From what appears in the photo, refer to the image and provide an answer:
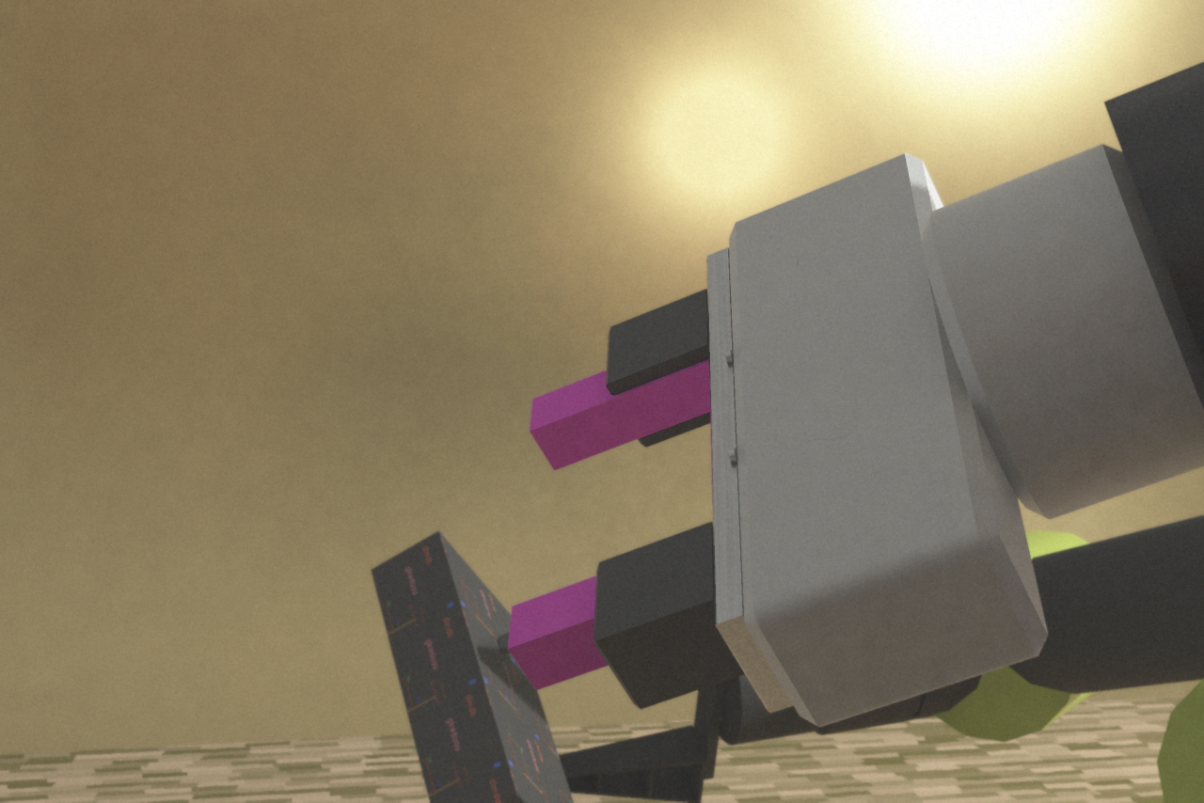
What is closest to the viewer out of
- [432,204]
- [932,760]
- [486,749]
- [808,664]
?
[808,664]

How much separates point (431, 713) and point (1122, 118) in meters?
0.655

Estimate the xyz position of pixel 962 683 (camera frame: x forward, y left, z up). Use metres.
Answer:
(1.034, -0.184, -0.144)

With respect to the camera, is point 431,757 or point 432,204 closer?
point 431,757

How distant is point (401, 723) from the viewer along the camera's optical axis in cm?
381.7

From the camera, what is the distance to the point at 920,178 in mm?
436

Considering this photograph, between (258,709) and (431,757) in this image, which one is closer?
(431,757)

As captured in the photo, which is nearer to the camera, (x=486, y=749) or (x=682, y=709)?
(x=486, y=749)

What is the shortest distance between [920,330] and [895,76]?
11.301ft

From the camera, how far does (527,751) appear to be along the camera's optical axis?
969 mm

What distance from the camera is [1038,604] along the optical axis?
1.161 ft

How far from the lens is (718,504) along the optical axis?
15.03 inches

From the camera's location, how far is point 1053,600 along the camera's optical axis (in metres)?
0.975

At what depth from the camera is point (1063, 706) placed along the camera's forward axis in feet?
3.331

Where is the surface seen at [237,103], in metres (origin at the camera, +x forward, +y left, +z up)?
(3.677, 0.661, 0.540)

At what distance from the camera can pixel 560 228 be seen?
373.8cm

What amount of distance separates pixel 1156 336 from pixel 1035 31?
353.7 centimetres

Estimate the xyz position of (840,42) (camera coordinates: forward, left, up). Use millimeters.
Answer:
(3735, -439, 661)

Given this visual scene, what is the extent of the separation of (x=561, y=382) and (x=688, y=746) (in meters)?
2.718

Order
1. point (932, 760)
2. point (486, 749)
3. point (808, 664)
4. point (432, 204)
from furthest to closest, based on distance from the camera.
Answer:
point (432, 204)
point (932, 760)
point (486, 749)
point (808, 664)

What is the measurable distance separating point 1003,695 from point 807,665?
0.707m

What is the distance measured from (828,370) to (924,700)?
26.42 inches

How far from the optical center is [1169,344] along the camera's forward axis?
0.357 meters
